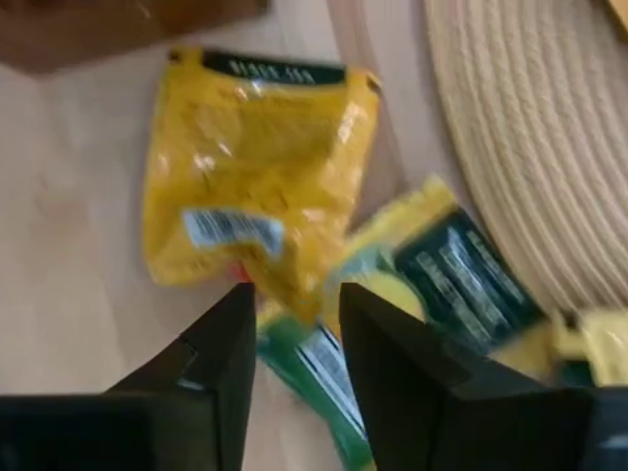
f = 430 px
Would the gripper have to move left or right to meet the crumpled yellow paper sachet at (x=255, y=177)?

left

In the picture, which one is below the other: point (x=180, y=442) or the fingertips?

point (x=180, y=442)

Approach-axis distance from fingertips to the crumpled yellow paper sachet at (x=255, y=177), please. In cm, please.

1.9 cm

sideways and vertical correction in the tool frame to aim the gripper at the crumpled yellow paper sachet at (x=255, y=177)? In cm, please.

1.3 cm to the left / 2.9 cm up

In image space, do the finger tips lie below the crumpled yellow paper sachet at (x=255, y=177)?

yes

